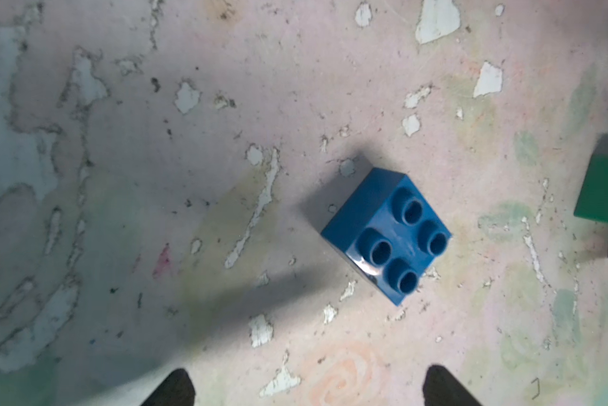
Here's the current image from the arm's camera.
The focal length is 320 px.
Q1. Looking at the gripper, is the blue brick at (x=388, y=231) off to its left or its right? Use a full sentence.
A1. With respect to the fingers, the blue brick at (x=388, y=231) is located on the right.

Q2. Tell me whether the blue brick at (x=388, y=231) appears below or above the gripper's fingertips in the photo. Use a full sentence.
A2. The blue brick at (x=388, y=231) appears above the gripper's fingertips in the photo.

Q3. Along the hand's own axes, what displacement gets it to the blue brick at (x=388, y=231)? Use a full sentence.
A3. In gripper coordinates, the offset from the fingertips to the blue brick at (x=388, y=231) is 0.026 m right, 0.031 m up and 0.024 m forward.

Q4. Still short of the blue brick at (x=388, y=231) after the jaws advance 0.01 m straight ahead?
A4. yes

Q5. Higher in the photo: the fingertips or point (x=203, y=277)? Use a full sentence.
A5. In the photo, point (x=203, y=277) appears higher than the fingertips.

